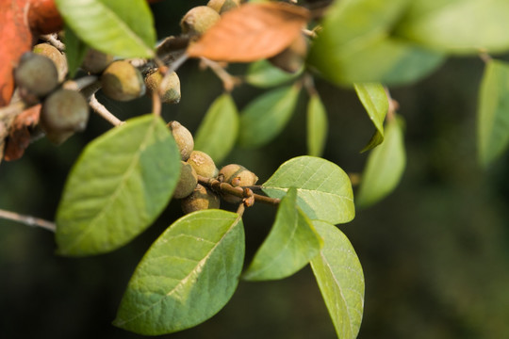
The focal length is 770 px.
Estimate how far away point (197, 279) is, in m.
0.216
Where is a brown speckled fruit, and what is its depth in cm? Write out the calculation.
Location: (63, 115)
Endpoints: (49, 138), (77, 92)
Apparent size = sqrt((77 - 49)^2 + (138 - 92)^2) = 54 px
Physical size ≈ 1.3 cm
Depth = focal length * physical size / apparent size = 770 * 1.3 / 54 = 18.5 cm
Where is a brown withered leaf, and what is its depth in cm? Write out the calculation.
Location: (21, 133)
Endpoints: (8, 160), (37, 104)
Apparent size = sqrt((37 - 8)^2 + (160 - 104)^2) = 63 px
Physical size ≈ 1.7 cm
Depth = focal length * physical size / apparent size = 770 * 1.7 / 63 = 20.8 cm
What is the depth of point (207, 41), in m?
0.174
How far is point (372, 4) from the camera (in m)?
0.160
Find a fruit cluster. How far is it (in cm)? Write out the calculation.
Location: (204, 172)
Endpoints: (168, 123), (232, 202)
Apparent size = sqrt((232 - 168)^2 + (202 - 123)^2) = 102 px
Physical size ≈ 3.3 cm
Depth = focal length * physical size / apparent size = 770 * 3.3 / 102 = 24.9 cm
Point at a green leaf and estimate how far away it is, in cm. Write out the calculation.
Location: (118, 186)
Endpoints: (63, 254), (165, 126)
Apparent size = sqrt((165 - 63)^2 + (254 - 126)^2) = 164 px
Physical size ≈ 3.8 cm
Depth = focal length * physical size / apparent size = 770 * 3.8 / 164 = 17.8 cm
